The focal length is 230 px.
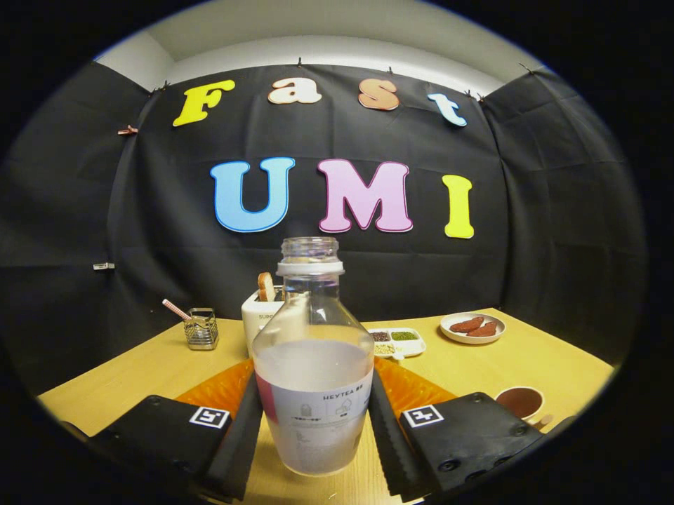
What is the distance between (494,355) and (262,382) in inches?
22.03

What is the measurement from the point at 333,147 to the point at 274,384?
0.869 m

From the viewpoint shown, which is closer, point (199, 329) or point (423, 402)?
point (423, 402)

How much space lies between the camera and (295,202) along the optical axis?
752 millimetres

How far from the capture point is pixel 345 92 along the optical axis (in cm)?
80.2

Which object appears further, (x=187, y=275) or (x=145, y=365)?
(x=187, y=275)

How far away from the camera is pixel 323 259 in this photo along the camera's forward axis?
0.344 feet

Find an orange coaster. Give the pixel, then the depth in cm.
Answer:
(217, 388), 8.4 cm

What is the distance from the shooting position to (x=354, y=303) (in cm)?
78.8

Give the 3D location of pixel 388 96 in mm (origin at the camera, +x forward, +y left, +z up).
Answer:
(844, -267, 868)

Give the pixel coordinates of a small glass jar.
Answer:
(201, 330)

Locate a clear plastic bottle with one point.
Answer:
(313,365)

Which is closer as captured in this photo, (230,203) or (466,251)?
(230,203)

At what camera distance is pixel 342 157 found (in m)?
0.785

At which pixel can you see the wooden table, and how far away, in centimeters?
(144,371), 29.5 centimeters

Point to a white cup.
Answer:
[258,316]

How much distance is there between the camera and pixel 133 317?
0.622 metres

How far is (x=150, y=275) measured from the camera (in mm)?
649

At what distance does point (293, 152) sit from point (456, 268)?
82.5 cm

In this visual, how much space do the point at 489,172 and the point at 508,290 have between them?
0.686 metres

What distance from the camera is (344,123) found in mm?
793

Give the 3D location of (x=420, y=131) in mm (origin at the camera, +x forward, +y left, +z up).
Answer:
(853, -387, 626)

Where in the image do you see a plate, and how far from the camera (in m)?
(472, 327), 0.549 m
